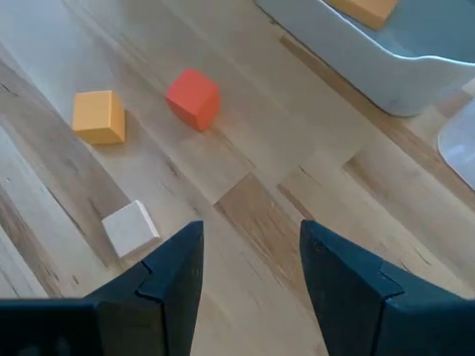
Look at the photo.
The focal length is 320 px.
Right or left? Which way must the light wood block at (130, 226) be moved for it to appear horizontally centred in the photo?

Right.

Is the orange block at (193, 97) wider than 7.5 cm in width? Answer yes or no.

No.

Is the light wood block at (130, 226) too wide to fit in the gripper, which opens to 1.6 cm? Answer yes or no.

Yes.

Measured from the light wood block at (130, 226), is the orange block at (193, 97) up or down in the camera frame?

Up.

